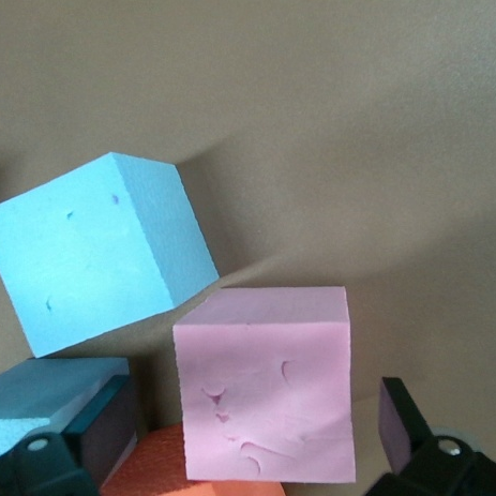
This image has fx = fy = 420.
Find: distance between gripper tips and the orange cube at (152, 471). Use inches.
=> Something like 2.3 inches.
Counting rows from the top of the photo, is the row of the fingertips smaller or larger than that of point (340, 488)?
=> The row number is smaller for the fingertips.
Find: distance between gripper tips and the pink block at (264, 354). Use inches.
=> Something like 1.2 inches.
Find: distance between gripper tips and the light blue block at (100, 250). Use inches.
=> Something like 3.3 inches.
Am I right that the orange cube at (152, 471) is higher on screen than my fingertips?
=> No.
